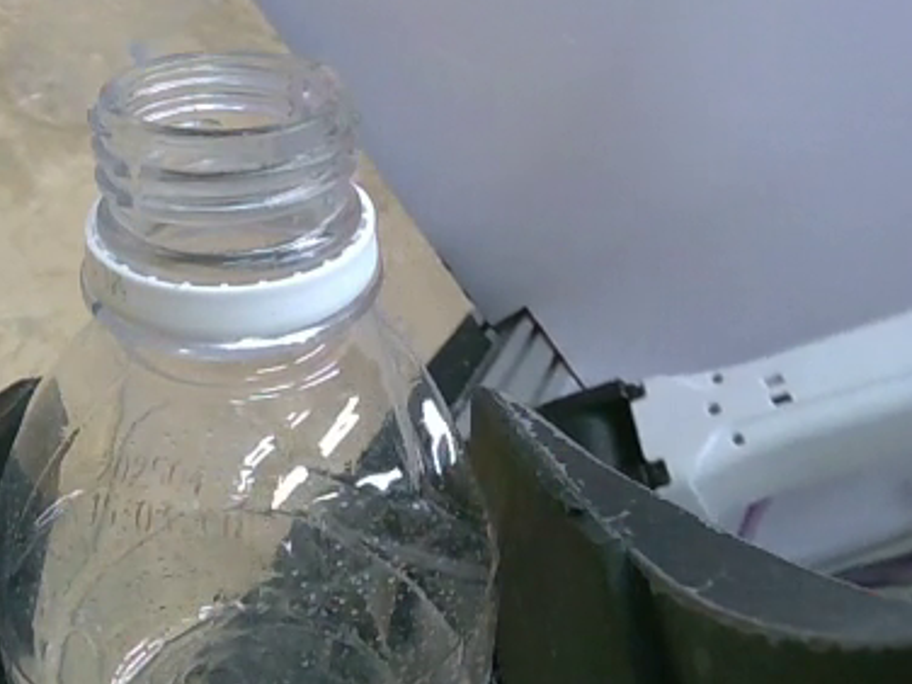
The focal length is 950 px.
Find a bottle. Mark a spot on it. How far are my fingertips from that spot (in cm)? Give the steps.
Where the fingertips would meet: at (263, 411), depth ≈ 14.8 cm
Bottle: at (243, 544), depth ≈ 9.4 cm
Ahead = object depth - fingertip depth = 9.4 - 14.8 = -5.4 cm
Right of the fingertips ≈ 0.1 cm
Down from the fingertips ≈ 0.4 cm
Distance = √(ahead² + right² + down²) = √((-5.4)² + 0.1² + 0.4²) = 5.4 cm
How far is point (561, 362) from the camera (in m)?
0.800
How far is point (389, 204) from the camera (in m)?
0.750
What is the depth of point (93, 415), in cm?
10.1
